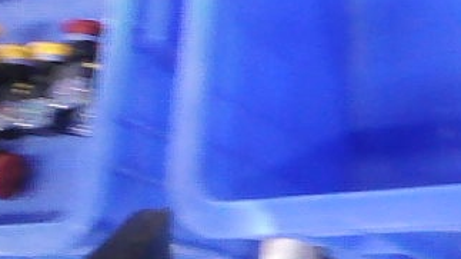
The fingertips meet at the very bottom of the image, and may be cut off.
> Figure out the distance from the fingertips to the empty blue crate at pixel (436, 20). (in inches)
14.3 inches
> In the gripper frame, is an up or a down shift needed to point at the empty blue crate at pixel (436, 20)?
down
